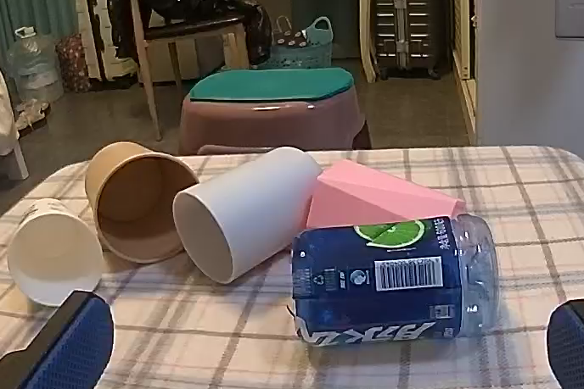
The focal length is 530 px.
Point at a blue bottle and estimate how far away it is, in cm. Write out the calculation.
Position in the image: (391, 278)
Edge pixels: (293, 292), (497, 272)
Span in pixels = sqrt((497 - 293)**2 + (292 - 272)**2) = 205 px
Physical span ~ 11.1 cm
Distance = focal length * physical span / span in pixels = 530 * 11.1 / 205 = 28.7 cm
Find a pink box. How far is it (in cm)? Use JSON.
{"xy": [374, 201], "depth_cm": 34.1}
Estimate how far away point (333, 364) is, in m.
0.277
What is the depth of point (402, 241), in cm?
27.4
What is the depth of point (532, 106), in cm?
129.3
